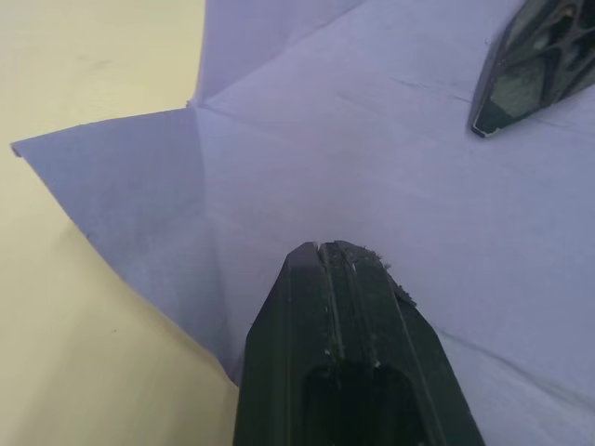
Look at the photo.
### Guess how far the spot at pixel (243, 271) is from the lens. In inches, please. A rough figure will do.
4 in.

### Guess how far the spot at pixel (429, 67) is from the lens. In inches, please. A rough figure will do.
5 in.

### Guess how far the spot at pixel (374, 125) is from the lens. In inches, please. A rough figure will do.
5 in.

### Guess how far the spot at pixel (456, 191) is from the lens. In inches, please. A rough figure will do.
4 in.

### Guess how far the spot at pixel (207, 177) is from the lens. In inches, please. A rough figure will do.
4 in.

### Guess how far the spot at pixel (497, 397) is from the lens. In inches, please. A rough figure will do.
3 in.

